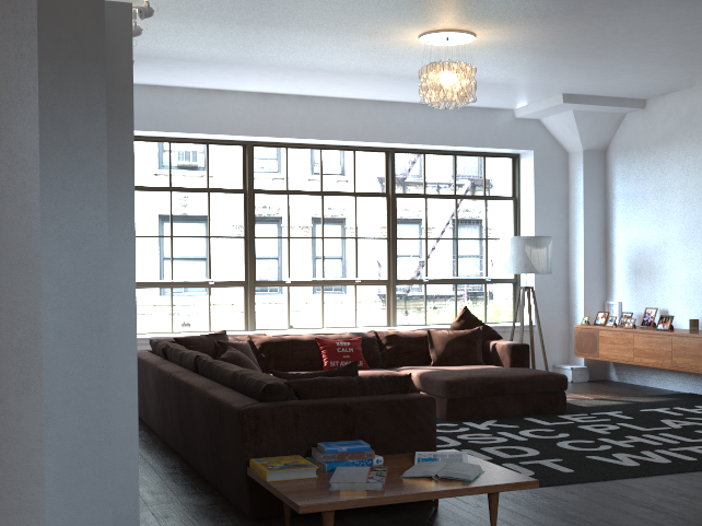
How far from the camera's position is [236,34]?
7360 mm

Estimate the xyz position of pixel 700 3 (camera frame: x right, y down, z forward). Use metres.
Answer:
(2.35, -1.74, 6.47)

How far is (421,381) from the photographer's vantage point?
8.14 meters

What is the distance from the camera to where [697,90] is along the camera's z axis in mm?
9273

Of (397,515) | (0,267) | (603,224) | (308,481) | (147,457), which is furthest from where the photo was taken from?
(603,224)

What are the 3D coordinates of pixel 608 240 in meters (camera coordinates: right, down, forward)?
(2.86, -0.26, 10.64)

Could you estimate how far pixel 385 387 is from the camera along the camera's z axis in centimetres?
513

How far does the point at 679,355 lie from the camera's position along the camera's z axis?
880 cm

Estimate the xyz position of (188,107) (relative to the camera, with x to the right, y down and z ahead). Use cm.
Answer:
(-154, -148, 942)

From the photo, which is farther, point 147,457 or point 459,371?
point 459,371

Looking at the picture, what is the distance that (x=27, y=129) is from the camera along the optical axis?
2.46 metres

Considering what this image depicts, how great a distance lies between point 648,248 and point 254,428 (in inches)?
254

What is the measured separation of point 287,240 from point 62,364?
6.43 m

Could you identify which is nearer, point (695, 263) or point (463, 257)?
point (695, 263)

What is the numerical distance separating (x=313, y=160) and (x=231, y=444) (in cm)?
578

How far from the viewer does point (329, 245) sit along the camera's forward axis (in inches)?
403

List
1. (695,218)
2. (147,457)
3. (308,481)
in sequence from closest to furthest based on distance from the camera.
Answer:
(308,481) < (147,457) < (695,218)

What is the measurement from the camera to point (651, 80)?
9.02 meters

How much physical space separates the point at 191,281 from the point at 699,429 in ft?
16.6

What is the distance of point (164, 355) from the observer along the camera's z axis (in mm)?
7641

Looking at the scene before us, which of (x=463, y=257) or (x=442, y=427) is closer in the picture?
(x=442, y=427)

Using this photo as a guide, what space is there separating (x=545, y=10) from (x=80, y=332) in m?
4.26

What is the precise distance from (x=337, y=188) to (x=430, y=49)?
9.11ft
